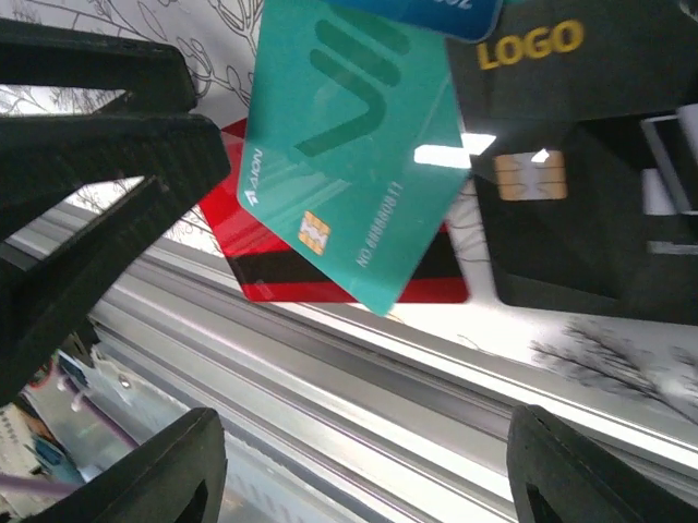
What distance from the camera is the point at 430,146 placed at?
8.7 cm

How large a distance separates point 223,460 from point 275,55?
85mm

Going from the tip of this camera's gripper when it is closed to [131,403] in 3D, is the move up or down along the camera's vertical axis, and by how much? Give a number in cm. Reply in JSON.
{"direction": "down", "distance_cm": 5.5}

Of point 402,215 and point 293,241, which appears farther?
point 293,241

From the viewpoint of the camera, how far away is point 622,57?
2.44 inches

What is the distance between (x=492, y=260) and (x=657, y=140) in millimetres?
36

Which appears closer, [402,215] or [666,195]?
[666,195]

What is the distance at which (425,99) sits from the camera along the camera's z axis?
8.3cm

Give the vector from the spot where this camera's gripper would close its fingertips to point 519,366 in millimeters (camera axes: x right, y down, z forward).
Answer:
(33, -11, 7)

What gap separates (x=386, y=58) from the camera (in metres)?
0.084

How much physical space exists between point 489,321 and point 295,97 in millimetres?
64

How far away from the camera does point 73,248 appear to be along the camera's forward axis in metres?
0.102

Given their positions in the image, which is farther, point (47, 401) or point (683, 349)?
point (47, 401)

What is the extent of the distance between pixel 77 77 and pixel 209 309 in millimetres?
96

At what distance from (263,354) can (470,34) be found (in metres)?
0.132

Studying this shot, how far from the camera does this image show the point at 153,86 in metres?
0.118

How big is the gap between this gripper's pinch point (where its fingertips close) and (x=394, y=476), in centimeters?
7.4

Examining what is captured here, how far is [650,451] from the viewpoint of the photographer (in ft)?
0.302

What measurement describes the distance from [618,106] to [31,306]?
0.382ft

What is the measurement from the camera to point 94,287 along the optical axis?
10.4 cm

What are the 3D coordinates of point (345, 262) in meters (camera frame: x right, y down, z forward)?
(-0.001, 0.000, 0.118)

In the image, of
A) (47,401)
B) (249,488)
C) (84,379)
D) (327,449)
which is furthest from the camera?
(47,401)

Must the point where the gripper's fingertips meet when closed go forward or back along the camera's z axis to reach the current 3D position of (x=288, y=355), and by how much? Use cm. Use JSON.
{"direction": "forward", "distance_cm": 6.8}

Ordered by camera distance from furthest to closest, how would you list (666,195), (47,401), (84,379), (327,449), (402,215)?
1. (47,401)
2. (84,379)
3. (327,449)
4. (402,215)
5. (666,195)

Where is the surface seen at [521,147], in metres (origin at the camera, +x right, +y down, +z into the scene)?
(0.029, -0.019, 0.077)

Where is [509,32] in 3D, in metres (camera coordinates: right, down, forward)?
(0.024, -0.034, 0.069)

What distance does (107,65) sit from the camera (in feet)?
0.359
